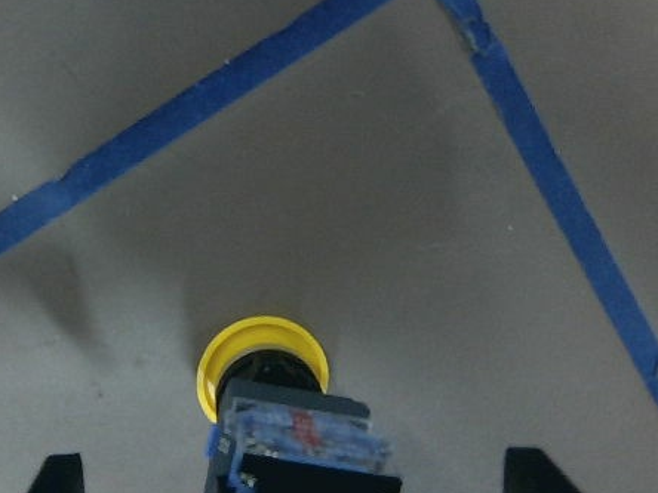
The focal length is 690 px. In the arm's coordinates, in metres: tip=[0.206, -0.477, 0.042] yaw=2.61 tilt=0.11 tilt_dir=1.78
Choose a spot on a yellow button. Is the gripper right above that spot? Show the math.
Yellow button: at (220, 354)
Going straight down, the gripper lands at: (288, 464)
Gap right in the image ≈ -0.013 m
Gap up in the image ≈ 0.011 m
Image right, in the arm's axes = (cos(yaw), sin(yaw)) = (cos(2.61), sin(2.61)) = (-0.862, 0.507)
Image up, in the arm's axes = (-sin(yaw), cos(yaw)) = (-0.507, -0.862)
Move = gap right × image right + gap up × image up = -0.013 × (-0.862, 0.507) + 0.011 × (-0.507, -0.862) = (0.006, -0.016) m
New position = tip + move = (0.206, -0.477) + (0.006, -0.016) = (0.212, -0.493) m
Distance to move = √(0.006² + (-0.016)²) = 0.017 m
Lined up (within 0.02 m)? 0.017 < 0.02, so yes
